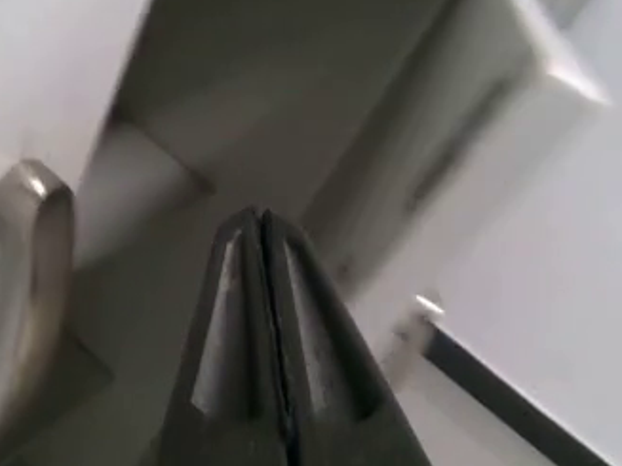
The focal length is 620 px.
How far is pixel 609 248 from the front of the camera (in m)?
0.906

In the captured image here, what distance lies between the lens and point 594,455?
0.983 metres

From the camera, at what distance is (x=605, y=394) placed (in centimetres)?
96.1

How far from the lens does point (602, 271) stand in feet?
3.022

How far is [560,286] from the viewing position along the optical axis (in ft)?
3.079

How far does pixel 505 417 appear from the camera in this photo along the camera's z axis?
3.284ft

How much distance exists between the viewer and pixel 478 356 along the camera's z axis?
0.986 metres
